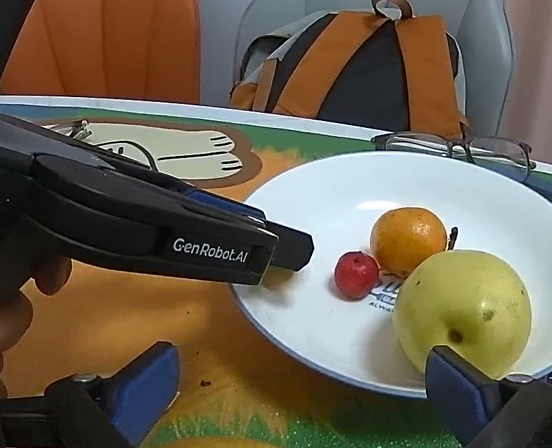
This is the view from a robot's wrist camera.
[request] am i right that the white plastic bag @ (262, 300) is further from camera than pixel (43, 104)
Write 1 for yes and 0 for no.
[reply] No white plastic bag in view, so I can't say.
[request] is there a plate here
Write 1 for yes and 0 for no.
[reply] 1
